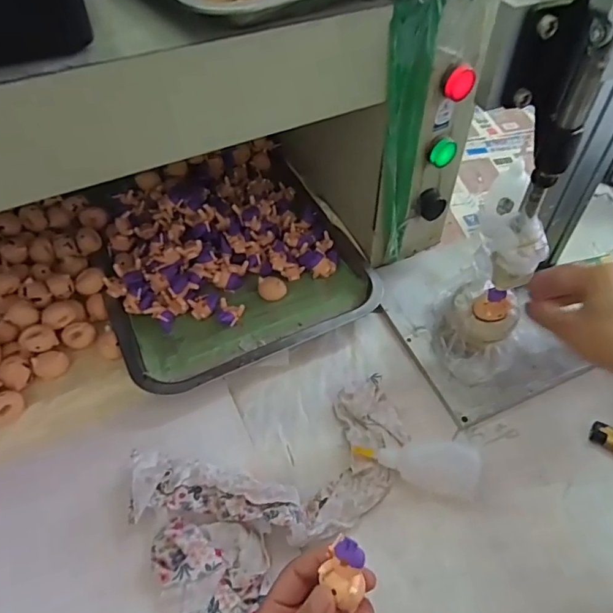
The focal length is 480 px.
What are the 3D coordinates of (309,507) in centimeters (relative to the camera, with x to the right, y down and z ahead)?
(0.3, 16.3, 38.9)

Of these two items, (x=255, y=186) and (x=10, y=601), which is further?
(x=255, y=186)

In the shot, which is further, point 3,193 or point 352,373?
point 3,193

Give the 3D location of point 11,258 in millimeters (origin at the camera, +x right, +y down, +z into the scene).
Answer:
(-289, -46, 493)

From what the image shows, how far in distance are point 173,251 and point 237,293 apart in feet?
0.258

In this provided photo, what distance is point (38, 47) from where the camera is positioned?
27.8 centimetres

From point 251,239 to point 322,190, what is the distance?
0.113 meters

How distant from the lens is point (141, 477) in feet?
1.264

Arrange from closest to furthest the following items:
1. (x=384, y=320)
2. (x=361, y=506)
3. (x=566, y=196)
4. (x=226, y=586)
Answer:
(x=226, y=586)
(x=361, y=506)
(x=566, y=196)
(x=384, y=320)

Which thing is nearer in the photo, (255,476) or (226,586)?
(226,586)

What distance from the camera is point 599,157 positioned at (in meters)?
0.416

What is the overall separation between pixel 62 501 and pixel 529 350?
44.5 cm

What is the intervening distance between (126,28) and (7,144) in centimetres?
39.3

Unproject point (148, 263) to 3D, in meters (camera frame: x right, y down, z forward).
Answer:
(-0.160, -0.043, 0.505)

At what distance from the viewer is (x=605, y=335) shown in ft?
1.022

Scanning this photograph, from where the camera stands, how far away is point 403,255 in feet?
1.825

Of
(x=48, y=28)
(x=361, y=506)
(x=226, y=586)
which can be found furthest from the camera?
(x=361, y=506)

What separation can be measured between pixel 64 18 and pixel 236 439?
1.068ft

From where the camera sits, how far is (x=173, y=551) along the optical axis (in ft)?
1.191

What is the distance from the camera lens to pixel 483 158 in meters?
0.658

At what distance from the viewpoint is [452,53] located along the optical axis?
0.382m

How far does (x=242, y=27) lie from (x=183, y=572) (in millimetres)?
374

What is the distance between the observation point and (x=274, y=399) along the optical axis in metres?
0.453
